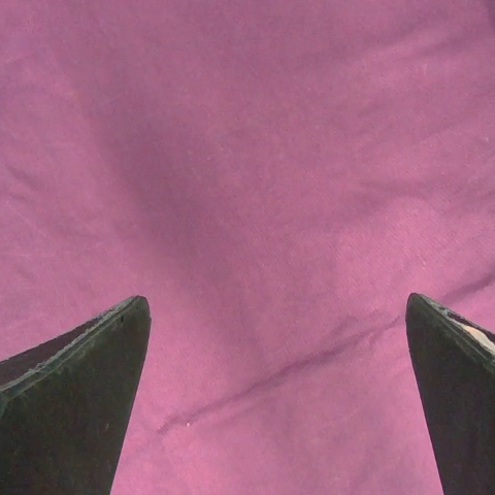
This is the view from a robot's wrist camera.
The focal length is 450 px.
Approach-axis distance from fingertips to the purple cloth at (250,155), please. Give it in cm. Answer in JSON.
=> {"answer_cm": 11.9}
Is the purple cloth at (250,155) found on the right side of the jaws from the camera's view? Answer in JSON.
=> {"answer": false}
